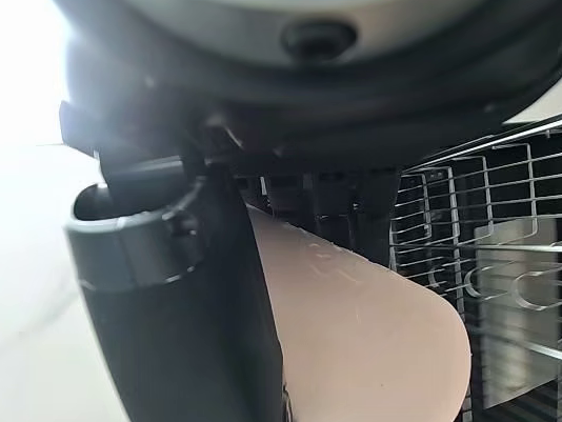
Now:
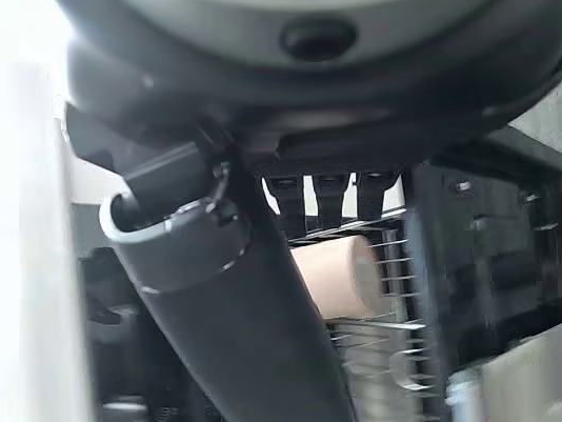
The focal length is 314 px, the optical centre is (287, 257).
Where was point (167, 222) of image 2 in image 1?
moved
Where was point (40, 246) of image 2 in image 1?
hidden
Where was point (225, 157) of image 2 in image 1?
on the gripper
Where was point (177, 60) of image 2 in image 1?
on the gripper
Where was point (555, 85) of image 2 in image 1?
on the gripper
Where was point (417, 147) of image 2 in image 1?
on the gripper
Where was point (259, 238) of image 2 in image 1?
on the gripper
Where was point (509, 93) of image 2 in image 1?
on the gripper
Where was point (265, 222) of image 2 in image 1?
on the gripper
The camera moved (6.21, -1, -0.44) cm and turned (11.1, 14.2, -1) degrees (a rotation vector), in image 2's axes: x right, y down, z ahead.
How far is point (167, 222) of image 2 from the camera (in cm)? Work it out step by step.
Match in image 1: it moved, so can't triangulate
Estimated depth ≈ 5.5 cm
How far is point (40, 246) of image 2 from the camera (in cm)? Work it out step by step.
Match in image 1: hidden, so can't triangulate
Estimated depth ≈ 27.6 cm
